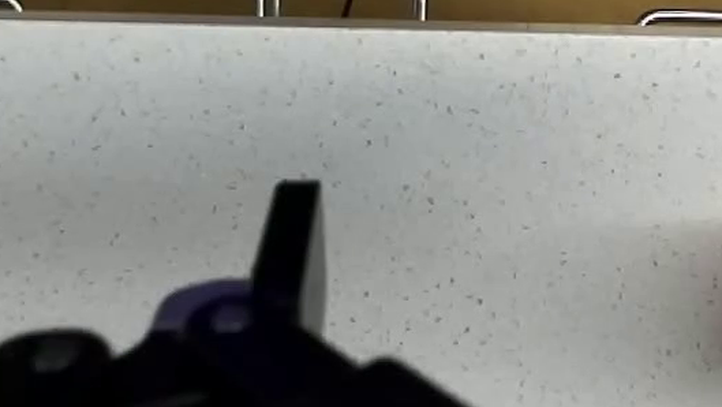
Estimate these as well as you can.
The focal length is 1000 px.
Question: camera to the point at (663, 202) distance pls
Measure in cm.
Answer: 43.9 centimeters

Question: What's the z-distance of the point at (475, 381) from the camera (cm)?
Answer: 45.8 centimeters

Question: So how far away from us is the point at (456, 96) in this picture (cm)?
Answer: 42.7 centimeters

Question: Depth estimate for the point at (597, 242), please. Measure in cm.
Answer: 44.2 centimeters

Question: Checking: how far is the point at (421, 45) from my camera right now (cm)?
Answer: 42.2 centimeters

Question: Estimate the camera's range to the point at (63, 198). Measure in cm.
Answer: 43.8 centimeters

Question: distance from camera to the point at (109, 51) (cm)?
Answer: 42.3 centimeters

